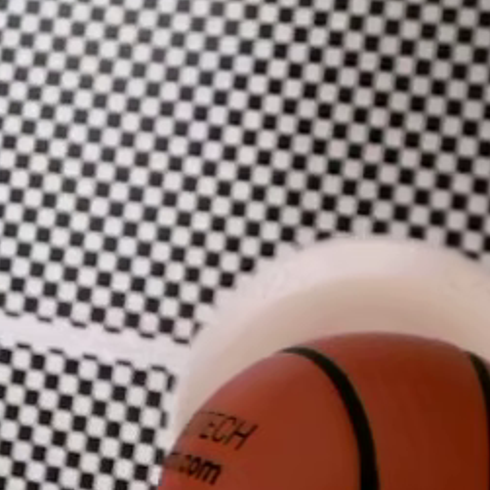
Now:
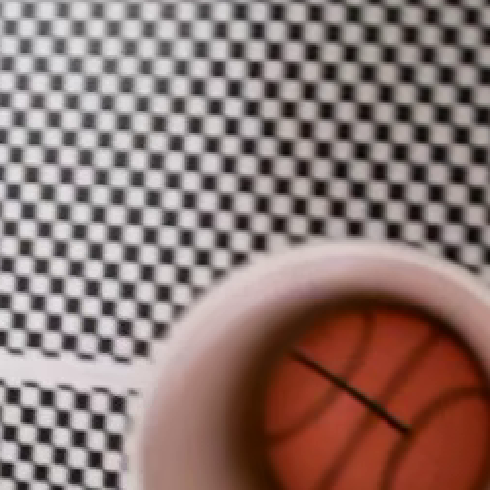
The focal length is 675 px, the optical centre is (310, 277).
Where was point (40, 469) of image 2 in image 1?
[58, 435]
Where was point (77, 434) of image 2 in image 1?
[97, 403]
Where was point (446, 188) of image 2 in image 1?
[467, 198]
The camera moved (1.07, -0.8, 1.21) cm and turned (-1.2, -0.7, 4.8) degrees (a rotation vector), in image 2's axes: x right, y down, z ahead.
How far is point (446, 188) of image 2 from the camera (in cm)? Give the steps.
In image 1: (467, 198)
Lens distortion: small
With the camera's turn undone = (467, 198) rotated by (1.2, 0.7, -4.8) degrees = (468, 170)
Disparity in x = 468 - 446 = 22 px
Pixels from centre = 468 - 310 = 158 px
Depth = (focal length · move right - pixels from centre · move ahead) / disparity = (675 · 1.07 - 158 · 1.21) / 22 = (722.25 - 191.18) / 22 = 531.07 / 22 = 24.1 cm
